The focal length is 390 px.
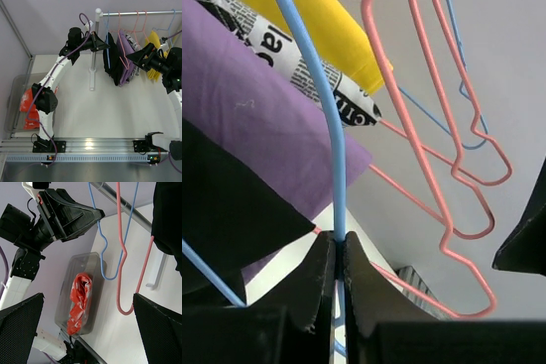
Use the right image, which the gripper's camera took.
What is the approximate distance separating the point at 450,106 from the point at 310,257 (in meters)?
0.60

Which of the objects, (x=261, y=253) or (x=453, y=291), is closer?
(x=261, y=253)

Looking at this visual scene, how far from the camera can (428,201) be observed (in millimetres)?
789

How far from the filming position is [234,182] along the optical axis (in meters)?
0.21

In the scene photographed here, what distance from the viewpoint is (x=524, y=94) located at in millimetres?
633

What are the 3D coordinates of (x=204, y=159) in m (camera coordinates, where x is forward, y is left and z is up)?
(0.198, 0.084, 0.012)

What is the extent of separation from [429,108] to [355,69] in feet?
0.91

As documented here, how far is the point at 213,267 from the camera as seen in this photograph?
0.23 meters

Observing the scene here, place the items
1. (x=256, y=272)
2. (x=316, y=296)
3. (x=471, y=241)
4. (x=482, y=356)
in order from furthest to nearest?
(x=471, y=241) > (x=256, y=272) > (x=316, y=296) > (x=482, y=356)

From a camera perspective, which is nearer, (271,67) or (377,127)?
(271,67)

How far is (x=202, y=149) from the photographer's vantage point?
0.650ft

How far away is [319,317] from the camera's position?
6.9 centimetres

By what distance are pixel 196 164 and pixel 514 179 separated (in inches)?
24.72

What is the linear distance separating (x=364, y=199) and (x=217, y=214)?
0.62 metres

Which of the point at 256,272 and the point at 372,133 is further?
the point at 372,133

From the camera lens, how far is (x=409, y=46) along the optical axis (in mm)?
637

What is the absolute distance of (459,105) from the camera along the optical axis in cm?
67.0

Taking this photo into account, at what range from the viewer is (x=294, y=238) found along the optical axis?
0.23 meters

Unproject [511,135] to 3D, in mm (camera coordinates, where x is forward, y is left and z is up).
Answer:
(673, -248, 78)

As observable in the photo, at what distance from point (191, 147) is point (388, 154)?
573mm

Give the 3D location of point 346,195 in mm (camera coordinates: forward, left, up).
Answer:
(831, 37, -30)

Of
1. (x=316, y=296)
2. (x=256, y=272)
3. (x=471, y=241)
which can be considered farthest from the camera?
(x=471, y=241)
